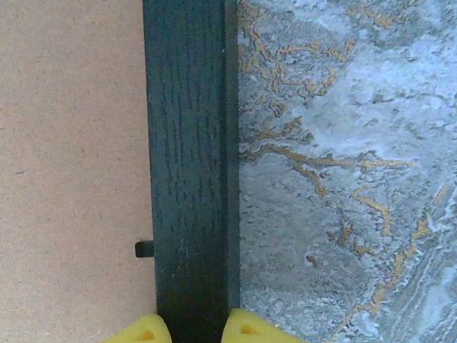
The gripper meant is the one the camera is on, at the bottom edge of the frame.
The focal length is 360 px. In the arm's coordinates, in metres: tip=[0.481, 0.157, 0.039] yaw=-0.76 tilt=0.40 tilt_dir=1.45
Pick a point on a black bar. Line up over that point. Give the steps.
Black bar: at (187, 15)
Going straight down, the gripper lands at: (194, 334)
Offset right in the picture ≈ 0.001 m
Offset up in the picture ≈ 0.079 m
Picture right, in the arm's axes = (cos(yaw), sin(yaw)) = (cos(-0.76), sin(-0.76)) = (0.725, -0.689)
Picture up, in the arm's axes = (-sin(yaw), cos(yaw)) = (0.689, 0.725)
Move = offset right × picture right + offset up × picture up = 0.001 × (0.725, -0.689) + 0.079 × (0.689, 0.725) = (0.055, 0.057) m
Target = tip + move = (0.481, 0.157) + (0.055, 0.057) = (0.536, 0.214) m
Length of the move = √(0.055² + 0.057²) = 0.079 m
Lined up before the move (within 0.02 m)? 0.079 ≥ 0.02, so no
